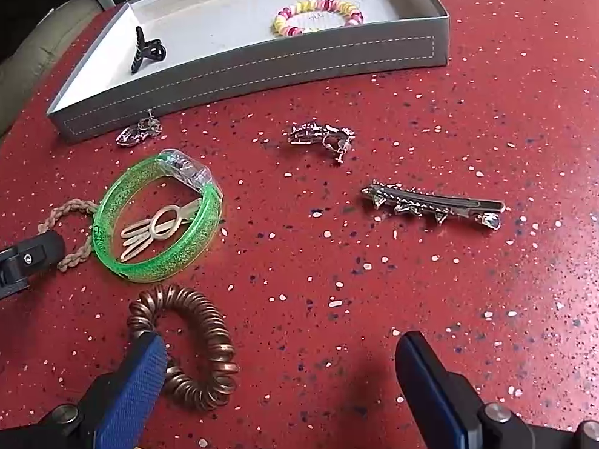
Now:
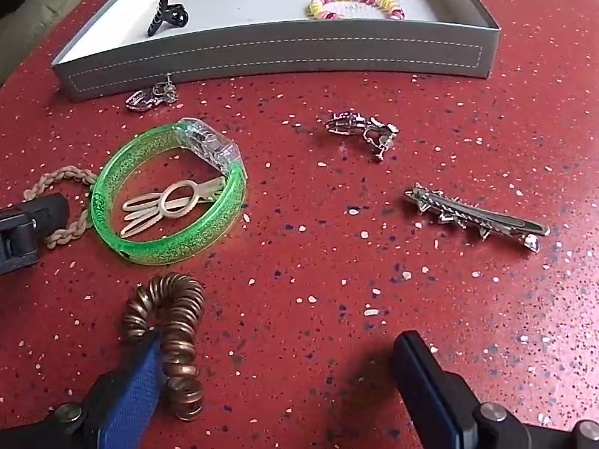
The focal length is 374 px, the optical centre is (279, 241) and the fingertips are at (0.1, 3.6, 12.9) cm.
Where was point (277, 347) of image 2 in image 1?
[254, 342]
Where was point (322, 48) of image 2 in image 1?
[285, 64]
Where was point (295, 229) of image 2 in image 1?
[266, 237]
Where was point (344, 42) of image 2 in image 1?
[306, 55]
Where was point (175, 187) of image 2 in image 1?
[163, 212]
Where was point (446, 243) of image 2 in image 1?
[405, 232]
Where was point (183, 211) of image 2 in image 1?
[169, 233]
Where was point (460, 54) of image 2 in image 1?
[414, 47]
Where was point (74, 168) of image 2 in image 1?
[78, 202]
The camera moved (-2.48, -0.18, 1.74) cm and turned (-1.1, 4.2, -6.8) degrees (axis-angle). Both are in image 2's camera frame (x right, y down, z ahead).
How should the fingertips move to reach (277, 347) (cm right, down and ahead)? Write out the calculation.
Same point in image 1: (254, 342)
Lens distortion: small
Corrected for the turn = (254, 342) rotated by (1.1, -4.2, 6.8) degrees = (215, 330)
Disparity in x = 215 - 277 = -62 px
Pixels from centre = 215 - 279 = -64 px
Depth = (focal length · move right - pixels from centre · move ahead) / disparity = (374 · (-2.48) - (-64) · 1.74) / (-62) = (-927.52 - (-111.36)) / (-62) = -816.16 / (-62) = 13.2 cm
Right of the camera = (x - centre x) · depth / focal length = (277 - 279) · 13.2 / 374 = -0.1 cm
Down from the camera = (y - centre y) · depth / focal length = (347 - 241) · 13.2 / 374 = 3.7 cm
From the fingertips = (right, down, depth) - fingertips = (-0.1, 3.7, 13.2) - (0.1, 3.6, 12.9) = (-0.2, 0.1, 0.3) cm
Between the fingers? yes
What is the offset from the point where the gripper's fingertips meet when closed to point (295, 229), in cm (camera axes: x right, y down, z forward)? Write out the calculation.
Same point in image 1: (266, 237)
Lens distortion: small
Corrected for the turn = (266, 237) rotated by (1.1, -4.2, 6.8) degrees = (239, 227)
Disparity in x = 239 - 295 = -56 px
Pixels from centre = 239 - 279 = -40 px
Depth = (focal length · move right - pixels from centre · move ahead) / disparity = (374 · (-2.48) - (-40) · 1.74) / (-56) = (-927.52 - (-69.6)) / (-56) = -857.92 / (-56) = 15.3 cm
Right of the camera = (x - centre x) · depth / focal length = (295 - 279) · 15.3 / 374 = 0.7 cm
Down from the camera = (y - centre y) · depth / focal length = (229 - 241) · 15.3 / 374 = -0.5 cm
From the fingertips = (right, down, depth) - fingertips = (0.7, -0.5, 15.3) - (0.1, 3.6, 12.9) = (0.6, -4.1, 2.4) cm
Between the fingers? no
